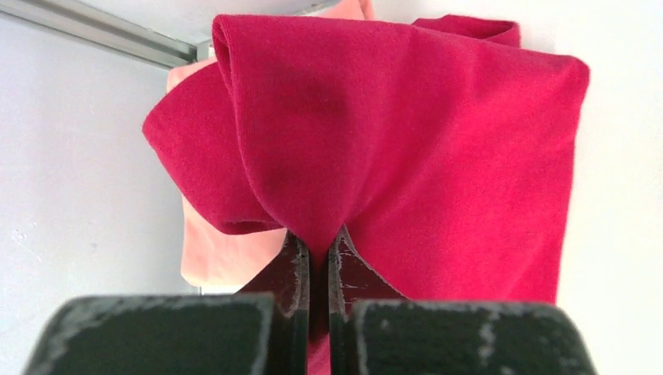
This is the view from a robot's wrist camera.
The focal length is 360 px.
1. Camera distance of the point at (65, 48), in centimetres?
It's 34.4 centimetres away.
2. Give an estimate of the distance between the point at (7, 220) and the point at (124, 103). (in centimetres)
Somewhere around 15.8 centimetres.
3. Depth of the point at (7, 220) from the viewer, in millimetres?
Roughly 309 millimetres.
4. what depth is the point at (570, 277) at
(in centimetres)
About 22.4 centimetres from the camera.
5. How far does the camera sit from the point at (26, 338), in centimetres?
32.1 centimetres, roughly.
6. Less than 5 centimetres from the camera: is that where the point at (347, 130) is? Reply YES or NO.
NO
